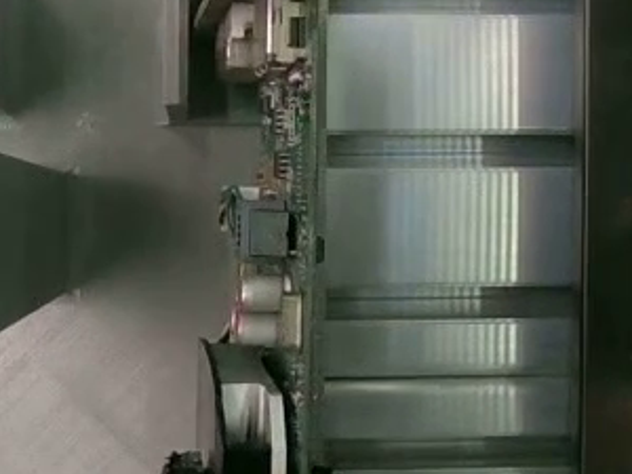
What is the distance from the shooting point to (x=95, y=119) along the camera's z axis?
203 millimetres

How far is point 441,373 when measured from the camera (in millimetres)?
224

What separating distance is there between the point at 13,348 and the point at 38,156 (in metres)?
0.049

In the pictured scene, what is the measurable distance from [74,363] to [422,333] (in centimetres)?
9.1

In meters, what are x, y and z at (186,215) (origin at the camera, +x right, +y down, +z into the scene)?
(-0.033, -0.005, 0.207)

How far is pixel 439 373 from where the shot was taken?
0.736ft

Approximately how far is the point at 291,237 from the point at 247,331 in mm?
20

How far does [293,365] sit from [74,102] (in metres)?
0.101

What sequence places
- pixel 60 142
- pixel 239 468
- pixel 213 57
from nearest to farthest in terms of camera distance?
pixel 239 468 < pixel 213 57 < pixel 60 142

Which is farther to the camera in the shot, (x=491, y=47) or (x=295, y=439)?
(x=491, y=47)

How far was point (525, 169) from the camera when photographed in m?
0.225

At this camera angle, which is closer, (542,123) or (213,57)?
(213,57)

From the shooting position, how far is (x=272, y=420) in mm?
134

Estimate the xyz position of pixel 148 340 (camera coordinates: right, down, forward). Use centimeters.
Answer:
(-4.3, 2.6, 20.7)

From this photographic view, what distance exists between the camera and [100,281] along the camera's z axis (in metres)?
0.205

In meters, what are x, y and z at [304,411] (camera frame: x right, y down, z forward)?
(-0.002, 0.029, 0.136)

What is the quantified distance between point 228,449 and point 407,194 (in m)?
0.105

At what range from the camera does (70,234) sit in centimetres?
20.3

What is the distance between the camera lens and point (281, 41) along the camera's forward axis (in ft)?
0.433

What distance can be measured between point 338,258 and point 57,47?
3.52 inches

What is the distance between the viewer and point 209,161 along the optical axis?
208mm

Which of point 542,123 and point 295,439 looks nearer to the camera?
point 295,439

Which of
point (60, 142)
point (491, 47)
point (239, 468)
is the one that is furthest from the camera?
point (491, 47)
